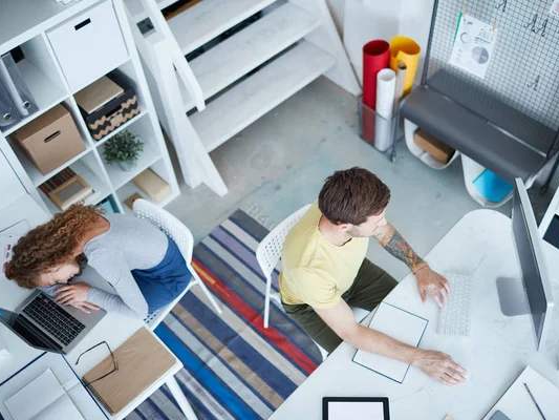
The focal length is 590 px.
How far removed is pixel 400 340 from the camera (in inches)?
78.6

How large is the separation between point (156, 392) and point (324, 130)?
6.01 ft

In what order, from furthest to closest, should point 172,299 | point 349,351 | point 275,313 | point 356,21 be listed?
point 356,21 → point 275,313 → point 172,299 → point 349,351

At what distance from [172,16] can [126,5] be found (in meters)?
0.48

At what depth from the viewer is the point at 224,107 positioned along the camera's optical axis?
3.44m

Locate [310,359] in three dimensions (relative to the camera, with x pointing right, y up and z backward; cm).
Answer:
(15, -70, -278)

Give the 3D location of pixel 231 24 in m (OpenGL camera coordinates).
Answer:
(-0.26, 0.99, -3.17)

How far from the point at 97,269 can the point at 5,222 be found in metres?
0.63

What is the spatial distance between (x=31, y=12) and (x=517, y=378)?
7.24ft

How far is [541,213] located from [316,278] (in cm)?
181

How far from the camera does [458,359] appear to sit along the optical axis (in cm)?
195

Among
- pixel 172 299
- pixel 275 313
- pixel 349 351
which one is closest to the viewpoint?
pixel 349 351

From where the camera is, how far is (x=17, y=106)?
2442 mm

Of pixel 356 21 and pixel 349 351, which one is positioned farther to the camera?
pixel 356 21

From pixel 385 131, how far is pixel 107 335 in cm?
198

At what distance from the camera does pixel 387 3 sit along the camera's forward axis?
3259 millimetres

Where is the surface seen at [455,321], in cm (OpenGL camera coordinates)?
(61, -38, -202)

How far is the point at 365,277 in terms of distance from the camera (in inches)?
94.8

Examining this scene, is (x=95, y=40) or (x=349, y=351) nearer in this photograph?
(x=349, y=351)

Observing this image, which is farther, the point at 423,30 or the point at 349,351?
the point at 423,30

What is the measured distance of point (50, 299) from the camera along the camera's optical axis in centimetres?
220

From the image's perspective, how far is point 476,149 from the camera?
9.65ft

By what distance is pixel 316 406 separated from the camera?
1.89m
